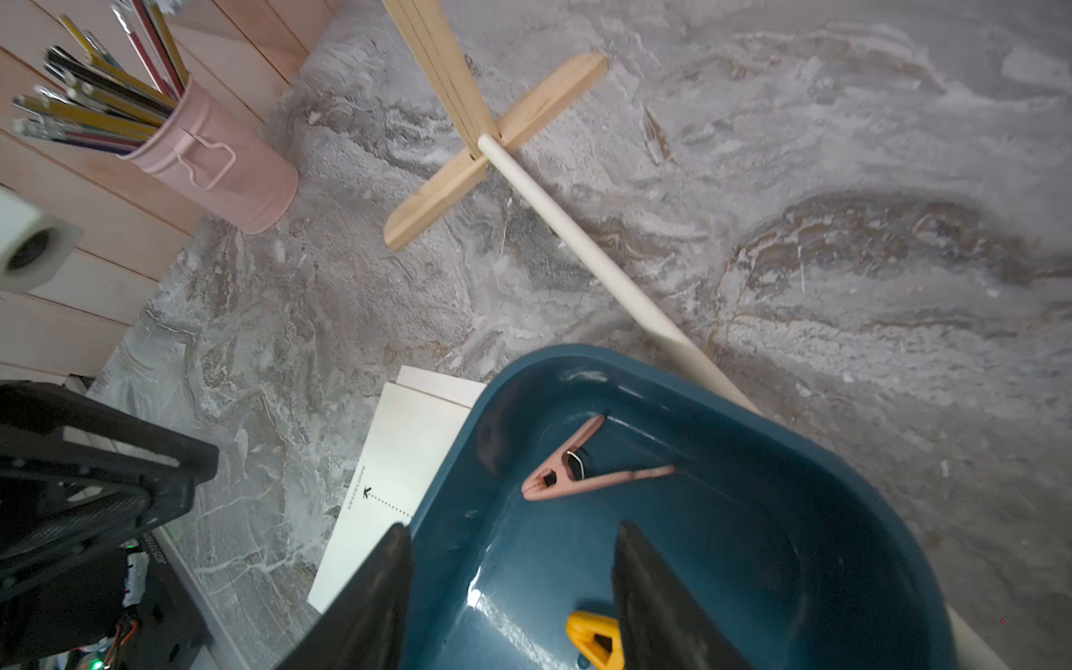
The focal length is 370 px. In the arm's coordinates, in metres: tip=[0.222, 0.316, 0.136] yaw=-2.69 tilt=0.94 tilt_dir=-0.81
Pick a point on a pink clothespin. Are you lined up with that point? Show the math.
Pink clothespin: pixel (579, 470)
Spot straight below the gripper: (602, 526)
Error right in the image ≈ -0.010 m
Error up in the image ≈ 0.026 m
Image right, in the arm's axes = (cos(yaw), sin(yaw)) = (cos(-2.69), sin(-2.69)) = (-0.900, -0.436)
Image up, in the arm's axes = (-sin(yaw), cos(yaw)) = (0.436, -0.900)
Move = error right * image right + error up * image up = -0.010 * (-0.900, -0.436) + 0.026 * (0.436, -0.900) = (0.020, -0.019) m
New position = tip + move = (0.222, 0.316) + (0.020, -0.019) = (0.242, 0.297) m
Distance to move = sqrt(0.020^2 + (-0.019)^2) = 0.028 m
Lined up (within 0.02 m)? 0.028 >= 0.02, so no
